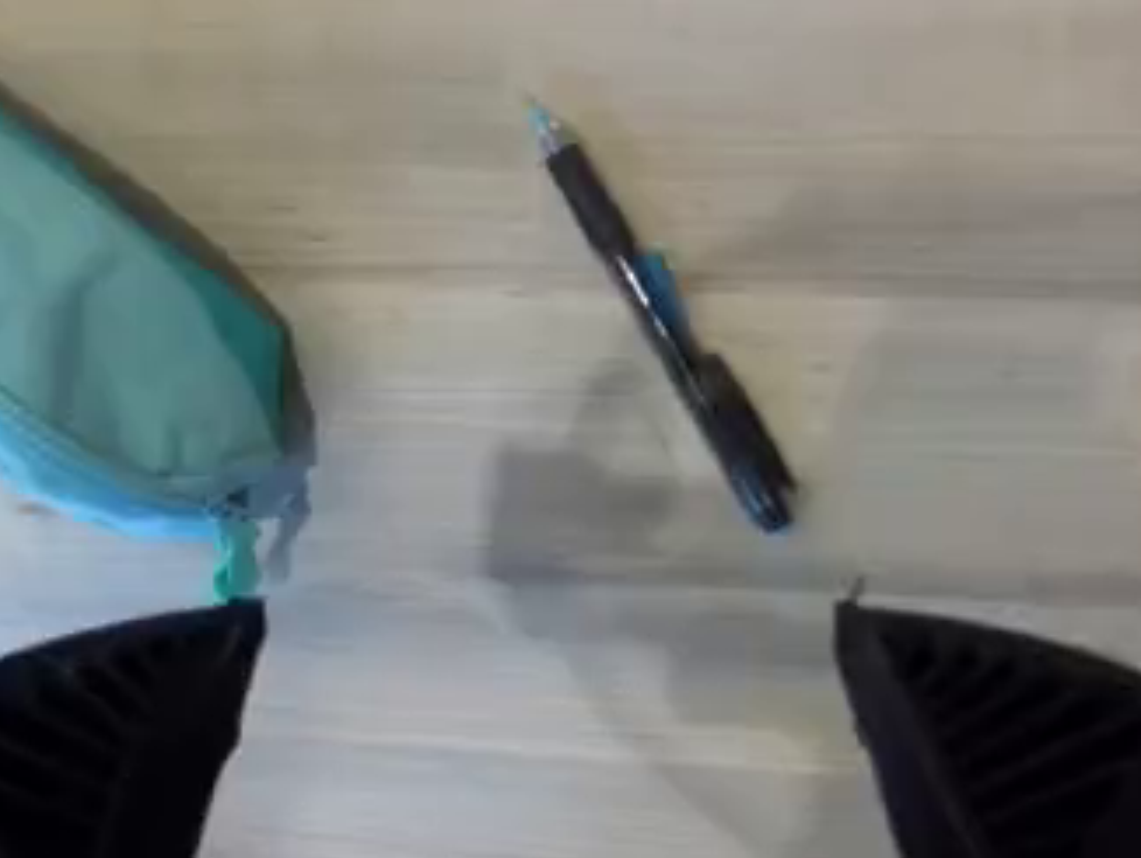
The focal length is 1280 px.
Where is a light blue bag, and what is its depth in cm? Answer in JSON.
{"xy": [36, 320], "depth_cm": 32.6}
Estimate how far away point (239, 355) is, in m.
0.37
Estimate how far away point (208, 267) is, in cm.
39.6
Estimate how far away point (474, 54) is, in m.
0.38
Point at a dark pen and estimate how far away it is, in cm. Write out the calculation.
Pixel: (705, 379)
Opposite edges: (549, 114), (786, 523)
Span in pixels = sqrt((786 - 549)**2 + (523 - 114)**2) = 473 px
Physical span ~ 13.9 cm
Depth = focal length * physical span / span in pixels = 1280 * 13.9 / 473 = 37.6 cm
